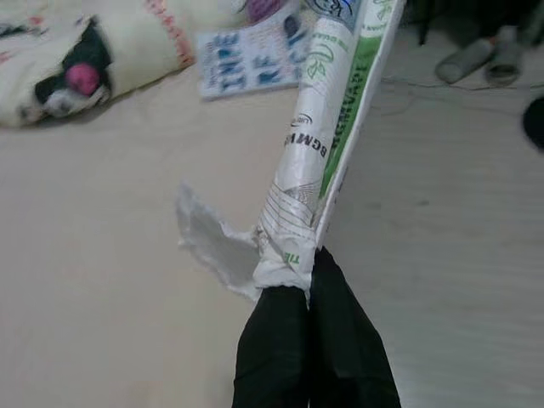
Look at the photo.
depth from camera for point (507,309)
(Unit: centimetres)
The depth is 79.1 cm.
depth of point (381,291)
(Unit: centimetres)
It's 81.3 cm away.
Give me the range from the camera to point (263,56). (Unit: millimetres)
Close to 578 mm.
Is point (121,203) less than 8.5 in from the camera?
no
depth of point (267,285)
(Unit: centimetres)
The depth is 8.0 cm.
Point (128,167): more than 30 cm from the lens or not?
yes
